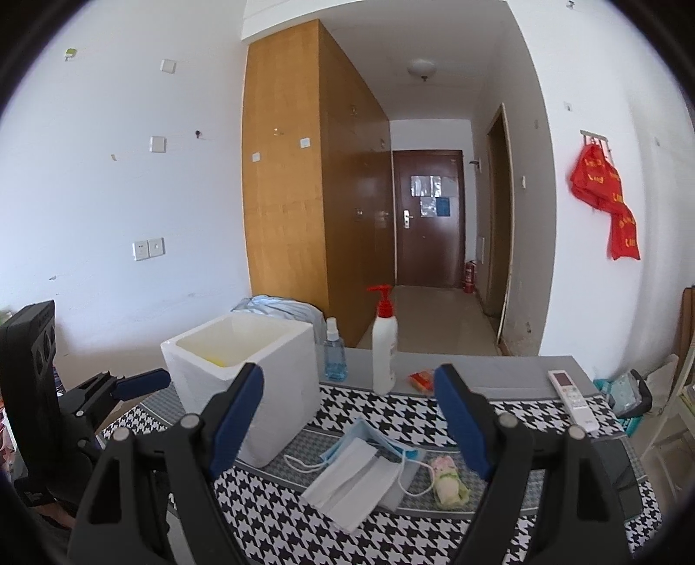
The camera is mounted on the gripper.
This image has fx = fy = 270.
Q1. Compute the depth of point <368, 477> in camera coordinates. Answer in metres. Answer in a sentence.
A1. In camera coordinates, point <368, 477> has a depth of 0.28 metres.

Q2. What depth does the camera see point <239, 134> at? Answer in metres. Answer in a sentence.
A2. In camera coordinates, point <239, 134> has a depth of 1.45 metres.

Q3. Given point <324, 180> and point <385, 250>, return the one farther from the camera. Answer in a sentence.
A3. Out of point <324, 180> and point <385, 250>, the one further from the camera is point <385, 250>.

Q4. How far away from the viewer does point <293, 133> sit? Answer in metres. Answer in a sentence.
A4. Point <293, 133> has a depth from the camera of 1.37 metres.

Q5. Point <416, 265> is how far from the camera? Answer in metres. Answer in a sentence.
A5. Looking through the camera, point <416, 265> is about 3.85 metres away.

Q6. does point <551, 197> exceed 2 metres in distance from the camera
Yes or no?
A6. no

